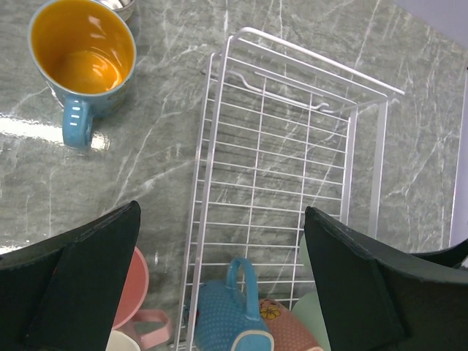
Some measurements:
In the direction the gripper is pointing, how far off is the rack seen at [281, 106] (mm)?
about 307 millimetres
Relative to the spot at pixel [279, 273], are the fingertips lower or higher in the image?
higher
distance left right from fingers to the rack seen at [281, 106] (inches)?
3.2 inches right
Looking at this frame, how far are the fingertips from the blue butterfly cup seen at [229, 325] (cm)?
about 19.2 centimetres
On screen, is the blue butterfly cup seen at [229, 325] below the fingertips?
yes
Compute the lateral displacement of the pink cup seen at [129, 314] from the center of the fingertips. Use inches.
3.4 inches left
